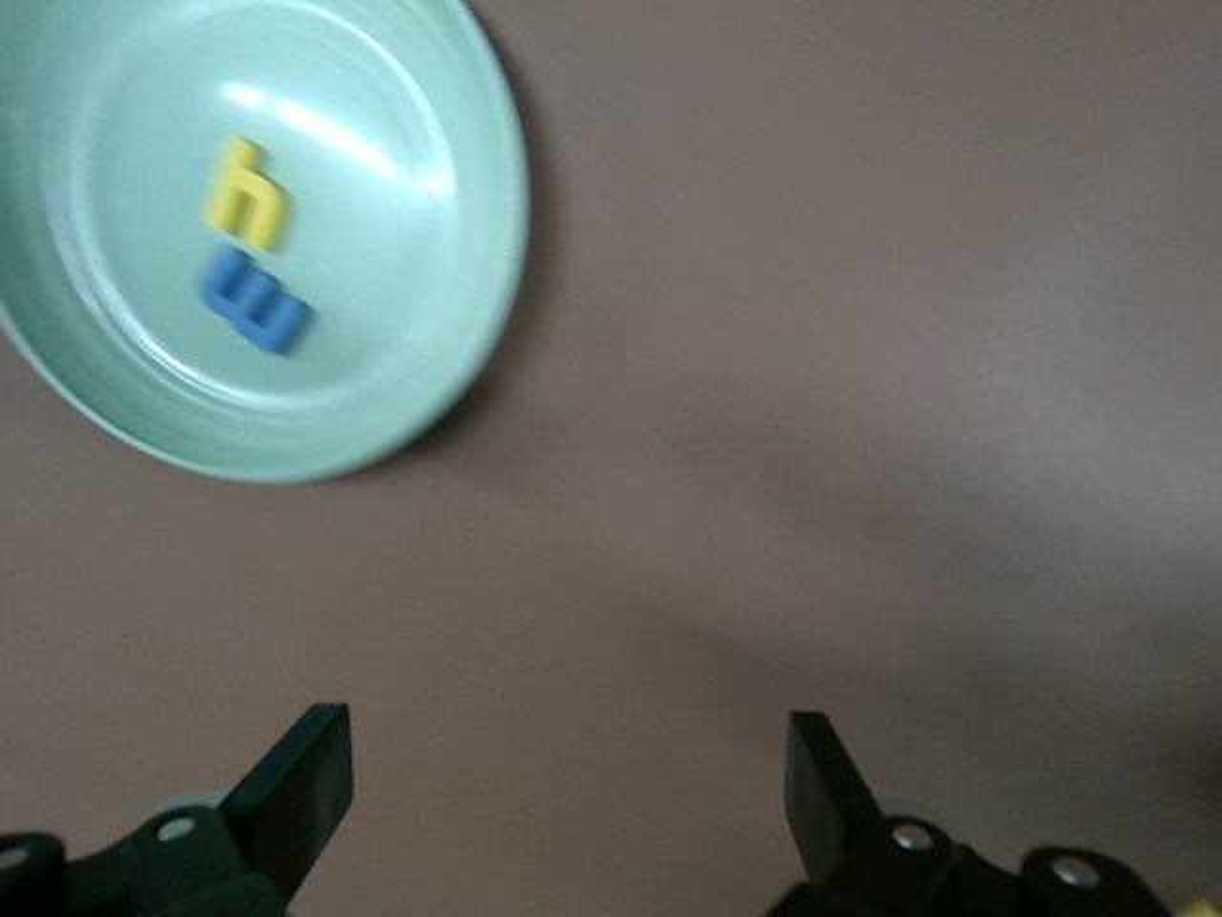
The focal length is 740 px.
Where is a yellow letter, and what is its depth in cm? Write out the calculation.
Location: (249, 205)
Edge pixels: (217, 182), (285, 203)
Span in pixels = sqrt((285 - 217)^2 + (203 - 182)^2) = 71 px
Real span ≈ 2.4 cm
Depth = focal length * real span / span in pixels = 740 * 2.4 / 71 = 25.0 cm
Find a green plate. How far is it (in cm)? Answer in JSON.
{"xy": [375, 106], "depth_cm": 25.8}
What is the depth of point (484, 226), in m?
0.256
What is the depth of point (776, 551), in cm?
29.3
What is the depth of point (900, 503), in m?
0.286
